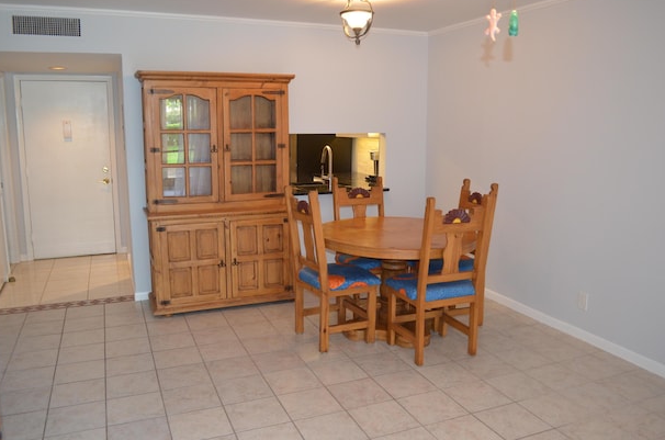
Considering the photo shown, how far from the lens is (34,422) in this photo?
2.89 meters

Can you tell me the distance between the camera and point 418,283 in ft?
11.4

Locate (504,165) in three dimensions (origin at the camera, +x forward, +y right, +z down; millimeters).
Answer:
(4595, 1413, -451)

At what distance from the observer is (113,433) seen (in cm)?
279

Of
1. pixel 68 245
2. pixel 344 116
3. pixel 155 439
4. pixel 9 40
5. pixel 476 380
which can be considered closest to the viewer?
pixel 155 439

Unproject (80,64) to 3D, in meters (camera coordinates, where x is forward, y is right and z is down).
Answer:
(5.15, -2.30, -1.42)

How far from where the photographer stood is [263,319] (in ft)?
14.4

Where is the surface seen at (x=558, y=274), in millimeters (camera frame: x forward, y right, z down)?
(4117, 1662, 404)

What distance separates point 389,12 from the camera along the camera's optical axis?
454 cm

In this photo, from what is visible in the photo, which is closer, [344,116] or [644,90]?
[644,90]

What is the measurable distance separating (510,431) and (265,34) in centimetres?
370

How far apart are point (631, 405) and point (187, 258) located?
3187 millimetres

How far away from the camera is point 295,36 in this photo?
4.99 meters

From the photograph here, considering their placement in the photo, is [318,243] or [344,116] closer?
[318,243]

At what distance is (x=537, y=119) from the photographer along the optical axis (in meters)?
4.22

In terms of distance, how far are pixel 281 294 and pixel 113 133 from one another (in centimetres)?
319

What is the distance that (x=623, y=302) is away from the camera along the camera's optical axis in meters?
3.61

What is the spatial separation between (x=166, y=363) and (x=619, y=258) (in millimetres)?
3001

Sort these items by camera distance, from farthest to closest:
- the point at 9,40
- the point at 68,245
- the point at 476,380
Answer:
the point at 68,245 > the point at 9,40 > the point at 476,380

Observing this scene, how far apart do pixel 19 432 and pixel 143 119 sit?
2.55 m

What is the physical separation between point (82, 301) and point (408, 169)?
3.26 metres

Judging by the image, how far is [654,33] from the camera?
3.30m
